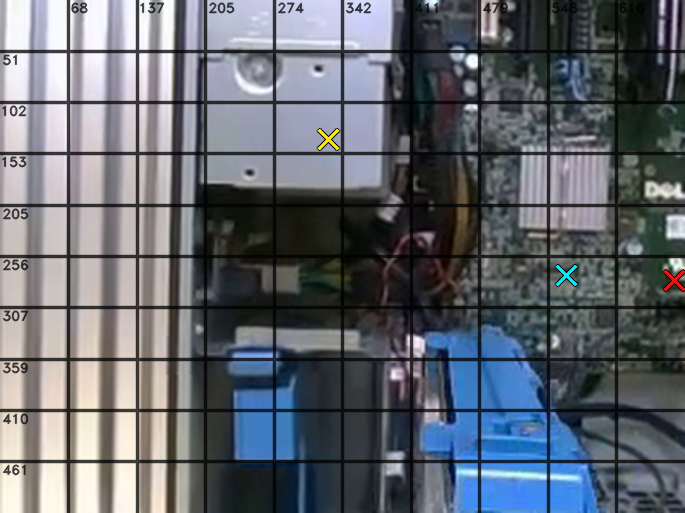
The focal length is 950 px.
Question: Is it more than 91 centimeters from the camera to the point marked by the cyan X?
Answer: No

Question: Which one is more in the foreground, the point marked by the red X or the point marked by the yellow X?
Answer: The point marked by the yellow X.

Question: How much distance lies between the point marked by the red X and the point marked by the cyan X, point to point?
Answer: Somewhere around 5.5 centimeters.

